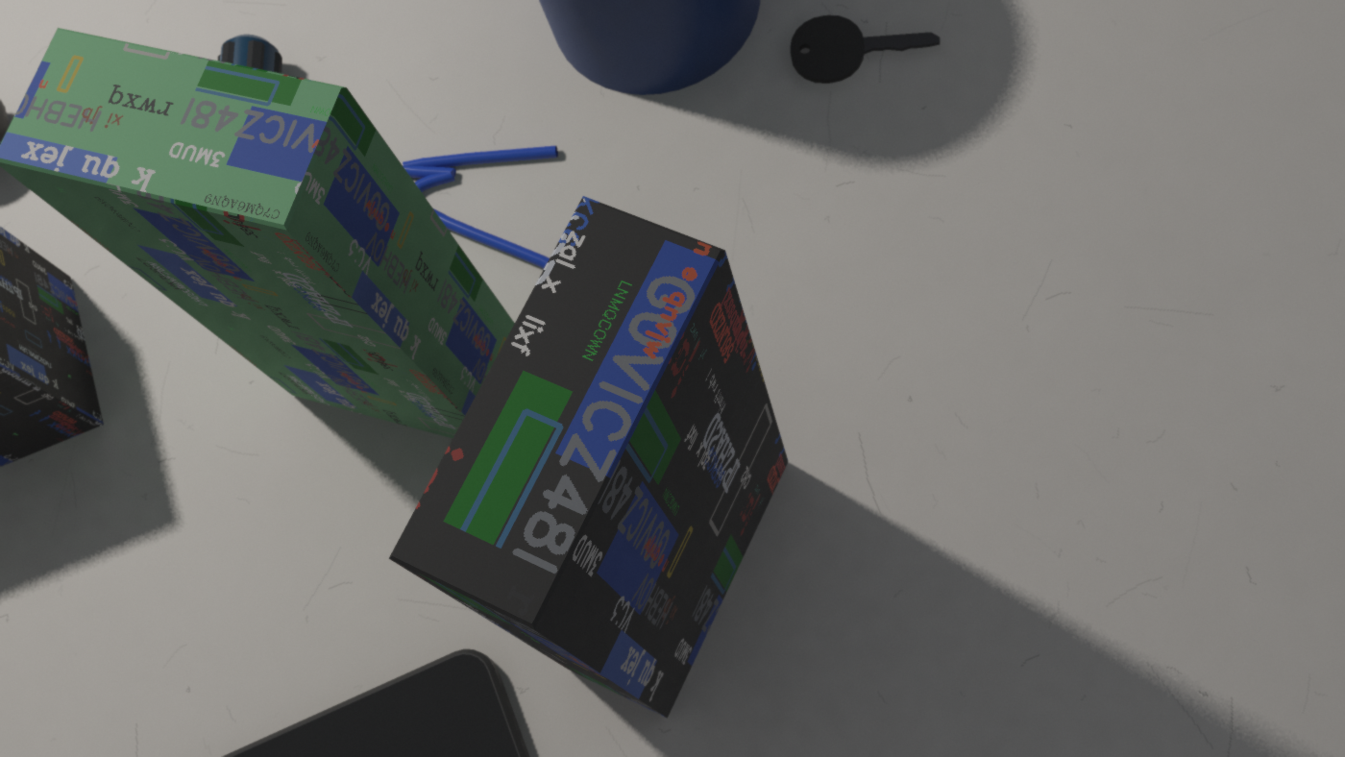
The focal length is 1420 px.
[INFO] deeper object, the key located at 843,47 vs the box located at 608,460: key
[INFO] viewer distance to the spot at pixel 1170,128 (centimeters): 49
[INFO] the spot at pixel 1120,77 depth value (centimeters): 50
[INFO] distance from the box located at 608,460 to the key located at 843,47 (centimeters): 27
